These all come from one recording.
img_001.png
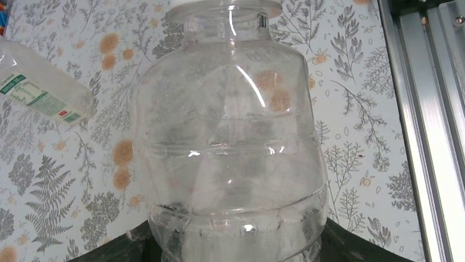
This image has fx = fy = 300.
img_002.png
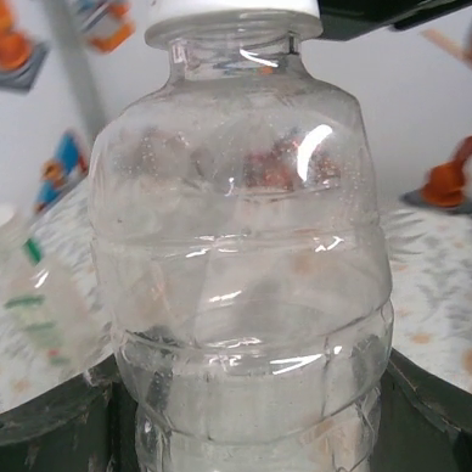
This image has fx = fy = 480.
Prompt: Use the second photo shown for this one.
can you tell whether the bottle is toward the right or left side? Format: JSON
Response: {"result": "left"}

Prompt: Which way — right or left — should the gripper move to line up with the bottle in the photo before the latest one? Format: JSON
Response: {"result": "left"}

